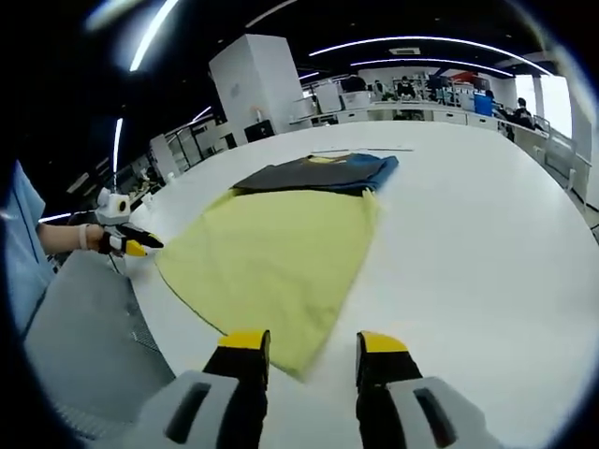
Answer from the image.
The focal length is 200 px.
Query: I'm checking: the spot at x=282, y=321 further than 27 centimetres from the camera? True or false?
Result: false
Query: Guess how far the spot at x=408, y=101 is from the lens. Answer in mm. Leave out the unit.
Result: 3457
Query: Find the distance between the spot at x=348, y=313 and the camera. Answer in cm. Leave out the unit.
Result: 14.2
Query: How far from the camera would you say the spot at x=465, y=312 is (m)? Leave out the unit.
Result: 0.108
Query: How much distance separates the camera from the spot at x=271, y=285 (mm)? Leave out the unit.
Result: 183
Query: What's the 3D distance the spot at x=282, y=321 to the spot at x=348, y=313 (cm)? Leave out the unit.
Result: 5.3
